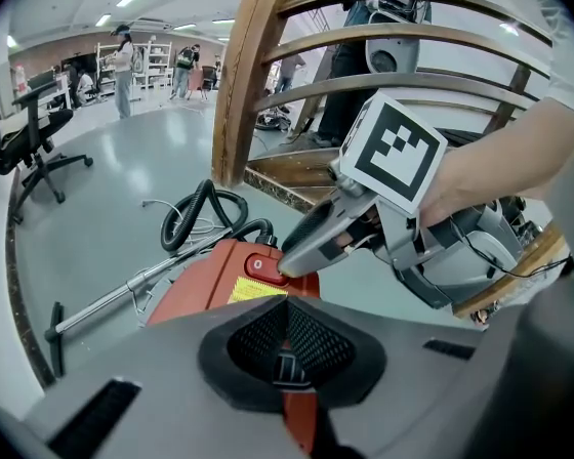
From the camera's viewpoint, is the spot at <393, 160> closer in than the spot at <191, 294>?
yes
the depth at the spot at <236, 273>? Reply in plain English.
The spot at <236, 273> is at a depth of 165mm.
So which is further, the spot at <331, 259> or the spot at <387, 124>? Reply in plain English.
Of the spot at <331, 259> and the spot at <387, 124>, the one sitting further away is the spot at <331, 259>.
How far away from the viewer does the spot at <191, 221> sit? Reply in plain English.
The image puts the spot at <191, 221> at a depth of 399mm.
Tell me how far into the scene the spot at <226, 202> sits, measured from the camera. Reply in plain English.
The camera is separated from the spot at <226, 202> by 799mm.
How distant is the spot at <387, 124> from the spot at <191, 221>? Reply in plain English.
The estimated distance from the spot at <387, 124> to the spot at <191, 221> is 469mm.
